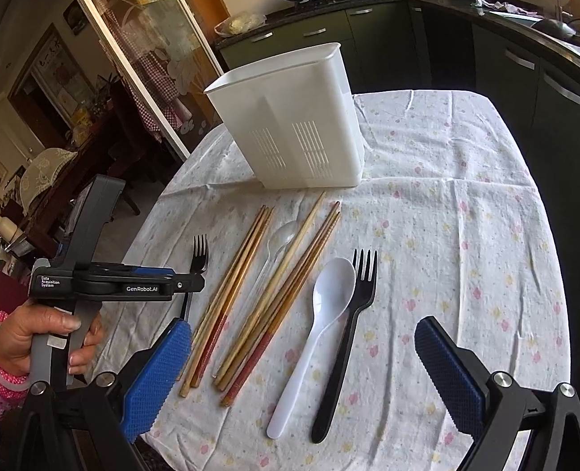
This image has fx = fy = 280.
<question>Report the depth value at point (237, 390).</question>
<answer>20.9 cm.</answer>
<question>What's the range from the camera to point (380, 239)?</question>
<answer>25.6 cm.</answer>
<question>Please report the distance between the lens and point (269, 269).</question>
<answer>28.0 cm.</answer>
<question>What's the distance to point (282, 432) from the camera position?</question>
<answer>17.7 cm.</answer>
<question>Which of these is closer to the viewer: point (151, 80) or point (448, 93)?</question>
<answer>Point (448, 93).</answer>
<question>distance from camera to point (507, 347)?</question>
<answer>14.9 cm.</answer>
